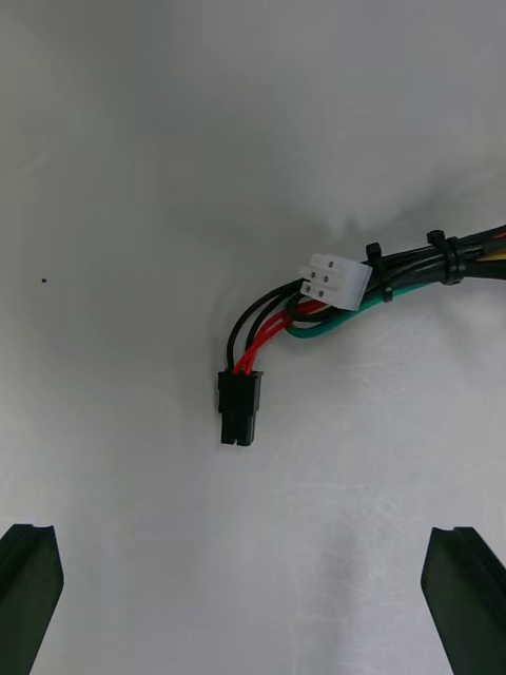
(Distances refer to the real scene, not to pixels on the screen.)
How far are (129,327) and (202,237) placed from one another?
4.2cm

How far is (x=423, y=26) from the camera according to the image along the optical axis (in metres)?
0.138

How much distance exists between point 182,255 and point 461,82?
0.369 feet

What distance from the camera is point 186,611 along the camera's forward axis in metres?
0.164

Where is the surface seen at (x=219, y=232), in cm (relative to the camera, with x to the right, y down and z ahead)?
(-1.0, -3.8, 14.6)

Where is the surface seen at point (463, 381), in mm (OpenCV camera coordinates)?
(81, 16, 154)

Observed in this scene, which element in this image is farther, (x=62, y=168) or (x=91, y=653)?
(x=91, y=653)

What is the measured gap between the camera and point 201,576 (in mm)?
163

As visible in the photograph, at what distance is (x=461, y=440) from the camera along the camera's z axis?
15.7 centimetres

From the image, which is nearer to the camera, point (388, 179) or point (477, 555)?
point (477, 555)

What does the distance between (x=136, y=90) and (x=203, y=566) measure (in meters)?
0.177

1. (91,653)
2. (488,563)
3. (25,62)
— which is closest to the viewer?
(488,563)

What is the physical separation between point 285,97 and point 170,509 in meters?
0.156

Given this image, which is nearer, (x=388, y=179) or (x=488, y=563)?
(x=488, y=563)

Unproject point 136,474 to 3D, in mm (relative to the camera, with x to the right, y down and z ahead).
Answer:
(-42, 51, 157)

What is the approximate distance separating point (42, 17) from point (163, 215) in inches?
2.95

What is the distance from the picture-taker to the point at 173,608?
16.4 centimetres

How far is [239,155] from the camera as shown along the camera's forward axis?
0.143 metres

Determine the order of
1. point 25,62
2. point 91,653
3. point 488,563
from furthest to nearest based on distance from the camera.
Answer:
point 91,653, point 25,62, point 488,563

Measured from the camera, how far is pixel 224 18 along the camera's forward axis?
0.137 metres

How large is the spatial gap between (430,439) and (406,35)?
0.143 metres

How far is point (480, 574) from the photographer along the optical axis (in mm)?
82

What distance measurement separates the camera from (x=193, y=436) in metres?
0.156
